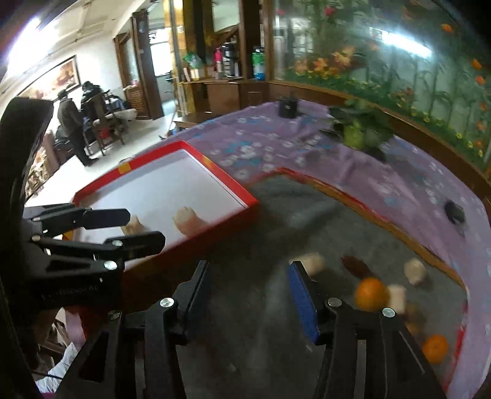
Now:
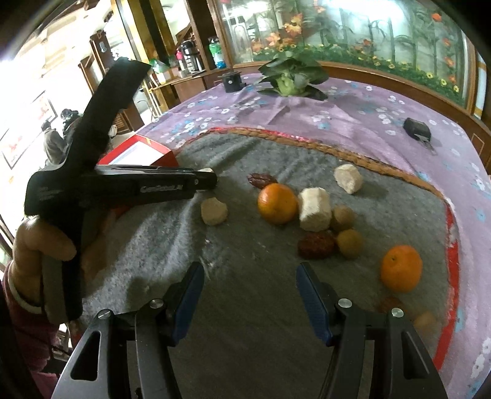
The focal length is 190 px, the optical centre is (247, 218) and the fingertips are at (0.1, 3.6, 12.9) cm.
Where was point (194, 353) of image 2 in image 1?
out of view
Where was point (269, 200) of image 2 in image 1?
[369, 293]
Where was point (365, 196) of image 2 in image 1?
[420, 288]
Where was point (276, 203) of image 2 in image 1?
[374, 297]
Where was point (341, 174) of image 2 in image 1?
[412, 268]
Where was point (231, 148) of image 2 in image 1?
[315, 208]
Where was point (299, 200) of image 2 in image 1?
[386, 295]
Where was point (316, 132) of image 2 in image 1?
[387, 209]
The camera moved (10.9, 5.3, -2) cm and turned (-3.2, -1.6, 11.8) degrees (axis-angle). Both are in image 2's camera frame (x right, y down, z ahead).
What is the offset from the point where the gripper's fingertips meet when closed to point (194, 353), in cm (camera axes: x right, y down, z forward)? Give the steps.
Match in image 1: out of view, so can't triangulate
Depth by eye ≈ 10.9 cm
Right of the camera ≈ -3.9 cm
Down from the camera ≈ 9.9 cm
Offset = (right, down, depth) - fingertips = (-3.9, 9.9, 10.9) - (0.1, 3.6, 12.9) = (-4.0, 6.3, -2.0) cm
Would closing now pinch that exact spot? no
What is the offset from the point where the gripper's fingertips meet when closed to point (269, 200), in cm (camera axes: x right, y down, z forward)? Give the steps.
Match in image 1: (369, 293)
Lens distortion: too large to triangulate
Depth by eye ≈ 14.9 cm
Right of the camera = (x - centre x) × depth / focal length = (269 - 247) × 14.9 / 190 = 1.7 cm
Down from the camera = (y - centre y) × depth / focal length = (200 - 218) × 14.9 / 190 = -1.4 cm
Offset = (right, down, depth) - fingertips = (1.7, -1.4, 14.9) - (0.1, 3.6, 12.9) = (1.6, -5.0, 2.0) cm
Would closing now pinch that exact spot? no
